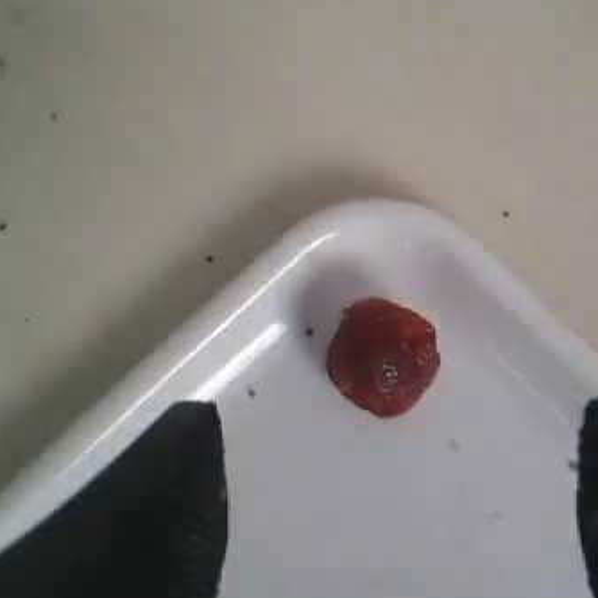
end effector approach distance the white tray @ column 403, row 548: 0.057 meters
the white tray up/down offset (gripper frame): down: 0.063 meters
